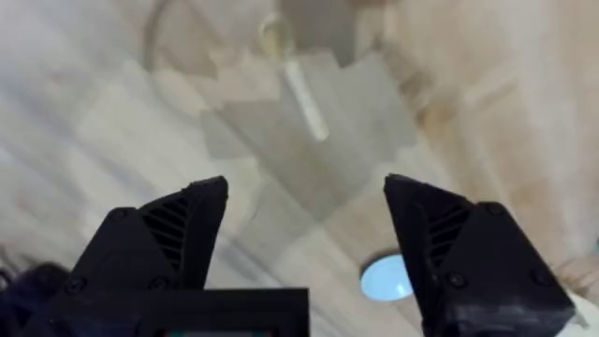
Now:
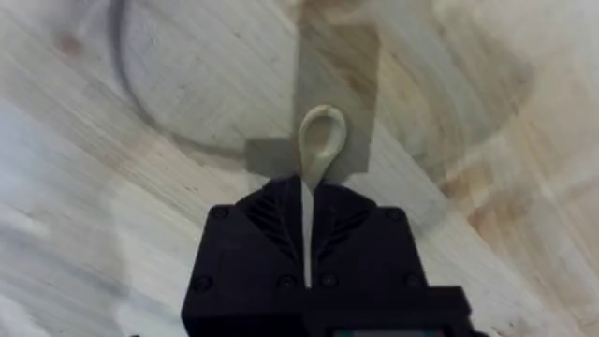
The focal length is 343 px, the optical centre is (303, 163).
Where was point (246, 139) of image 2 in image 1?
[264, 23]
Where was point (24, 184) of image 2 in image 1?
[62, 44]
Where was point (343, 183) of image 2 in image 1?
[331, 72]
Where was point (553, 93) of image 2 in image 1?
[476, 13]
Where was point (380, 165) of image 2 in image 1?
[359, 59]
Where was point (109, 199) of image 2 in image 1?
[136, 68]
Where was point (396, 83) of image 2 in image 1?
out of view
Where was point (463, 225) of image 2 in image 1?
[412, 122]
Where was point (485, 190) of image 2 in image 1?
[429, 91]
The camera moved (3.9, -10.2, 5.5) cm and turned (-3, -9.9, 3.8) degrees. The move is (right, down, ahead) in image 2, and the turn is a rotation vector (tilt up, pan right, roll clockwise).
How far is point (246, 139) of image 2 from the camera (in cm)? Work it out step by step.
Match in image 1: (264, 23)
Lens distortion: small
Without the rotation = (264, 23) rotated by (3, 9.9, -3.8) degrees = (313, 4)
Parallax in y = 4 − 139 = -135 px
Pixels from centre = 4 − 163 = -159 px
Depth = (focal length × move down − pixels from centre × move ahead) ÷ parallax = (343 × (-10.2) − (-159) × 5.5) ÷ (-135) = (-3498.6 − (-874.5)) ÷ (-135) = -2624.1 ÷ (-135) = 19.4 cm
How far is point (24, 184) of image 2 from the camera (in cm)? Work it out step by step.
Match in image 1: (62, 44)
Lens distortion: small
Without the rotation = (62, 44) rotated by (3, 9.9, -3.8) degrees = (131, 50)
Parallax in y = 50 − 184 = -134 px
Pixels from centre = 50 − 163 = -113 px
Depth = (focal length × move down − pixels from centre × move ahead) ÷ parallax = (343 × (-10.2) − (-113) × 5.5) ÷ (-134) = (-3498.6 − (-621.5)) ÷ (-134) = -2877.1 ÷ (-134) = 21.5 cm
